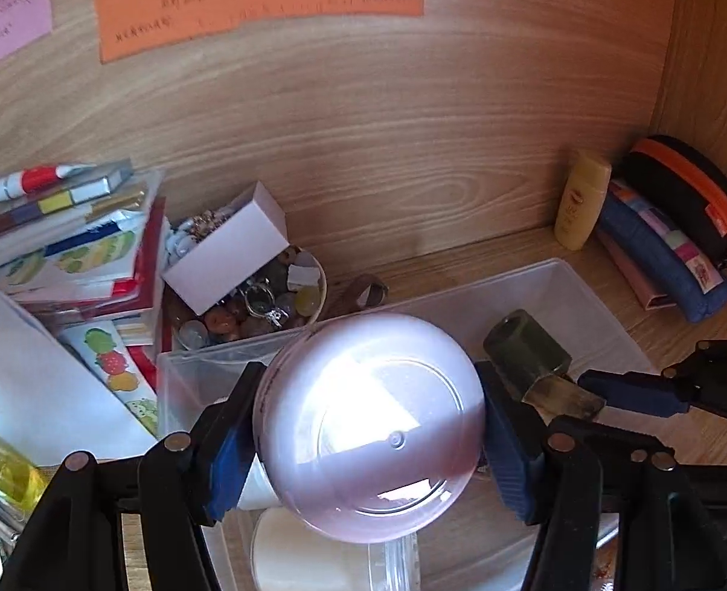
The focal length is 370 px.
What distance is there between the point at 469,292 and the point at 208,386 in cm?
15.8

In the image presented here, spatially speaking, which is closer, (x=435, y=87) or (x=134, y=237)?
(x=134, y=237)

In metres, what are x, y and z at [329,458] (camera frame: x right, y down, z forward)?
(-0.008, 0.039, 0.084)

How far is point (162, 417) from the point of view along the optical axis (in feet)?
0.486

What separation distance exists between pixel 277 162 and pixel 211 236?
84 mm

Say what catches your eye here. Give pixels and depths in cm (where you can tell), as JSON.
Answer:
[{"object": "white box", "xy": [229, 249], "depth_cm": 19.2}, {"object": "round pink jar", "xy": [371, 428], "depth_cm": 8.6}, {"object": "clear plastic bin", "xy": [582, 295]}]

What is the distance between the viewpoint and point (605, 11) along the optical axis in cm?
20.5

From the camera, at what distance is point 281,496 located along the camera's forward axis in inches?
3.26

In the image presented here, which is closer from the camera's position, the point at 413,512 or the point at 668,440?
the point at 413,512

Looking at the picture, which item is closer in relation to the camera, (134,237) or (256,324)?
(134,237)

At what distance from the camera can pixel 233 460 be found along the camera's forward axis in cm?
8.2

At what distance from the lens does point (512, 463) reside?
7.6 centimetres

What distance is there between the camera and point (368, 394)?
0.086 metres

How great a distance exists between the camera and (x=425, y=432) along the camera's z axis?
90 millimetres

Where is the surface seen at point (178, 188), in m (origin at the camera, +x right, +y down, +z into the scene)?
(-0.128, -0.072, 0.225)

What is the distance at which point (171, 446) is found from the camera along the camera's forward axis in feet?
0.242

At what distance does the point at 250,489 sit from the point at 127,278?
0.108 metres

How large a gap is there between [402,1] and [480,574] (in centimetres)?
34.8
